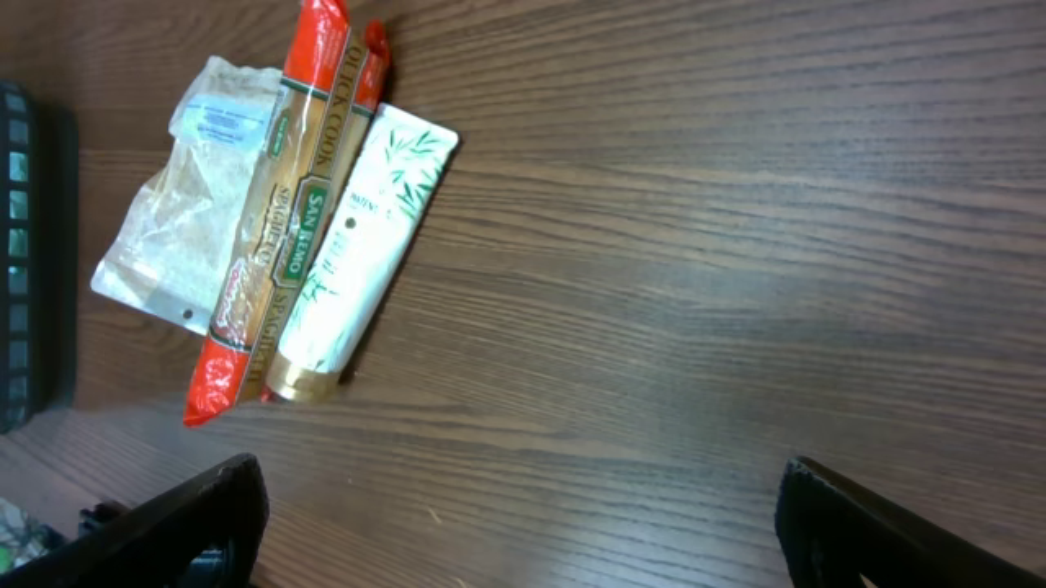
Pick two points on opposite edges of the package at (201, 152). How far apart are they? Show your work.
Actual size ≈ 21.3 cm
Endpoints: (146, 311), (232, 66)
Size in the image = √((232 − 146)² + (311 − 66)²) = 260 px
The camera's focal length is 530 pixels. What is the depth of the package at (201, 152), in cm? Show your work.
Depth = focal length × actual size / size in the image = 530 × 21.3 / 260 = 43.4 cm
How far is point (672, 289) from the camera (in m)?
0.30
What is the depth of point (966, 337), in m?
0.24
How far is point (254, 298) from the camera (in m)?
0.36
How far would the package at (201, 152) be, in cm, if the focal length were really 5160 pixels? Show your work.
Depth = focal length × actual size / size in the image = 5160 × 21.3 / 260 = 422.7 cm
